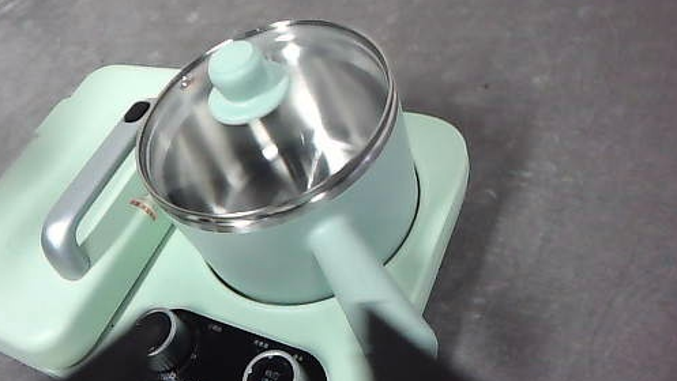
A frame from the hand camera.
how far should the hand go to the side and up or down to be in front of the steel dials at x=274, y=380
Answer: right by 0.4 inches, down by 5.7 inches
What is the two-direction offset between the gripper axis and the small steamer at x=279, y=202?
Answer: right by 0.5 inches, down by 2.0 inches
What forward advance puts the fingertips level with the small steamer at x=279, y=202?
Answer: 7.1 inches
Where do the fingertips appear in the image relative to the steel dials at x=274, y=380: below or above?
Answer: above
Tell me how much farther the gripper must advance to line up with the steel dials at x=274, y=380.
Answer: 6.3 inches
